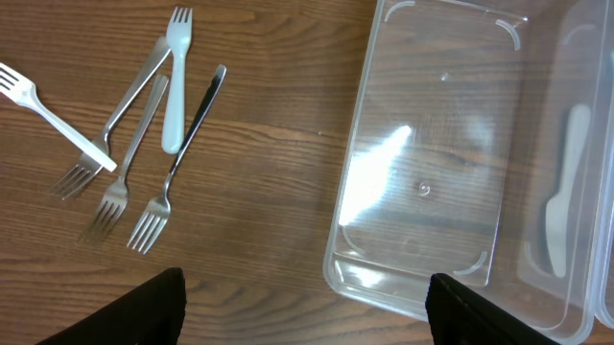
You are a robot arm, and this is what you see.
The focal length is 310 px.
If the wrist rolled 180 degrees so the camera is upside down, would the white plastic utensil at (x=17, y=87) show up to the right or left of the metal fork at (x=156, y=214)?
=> Right.
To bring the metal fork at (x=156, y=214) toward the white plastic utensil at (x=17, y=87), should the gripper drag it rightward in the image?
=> No.
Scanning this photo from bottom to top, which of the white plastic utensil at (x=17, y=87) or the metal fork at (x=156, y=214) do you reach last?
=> The white plastic utensil.
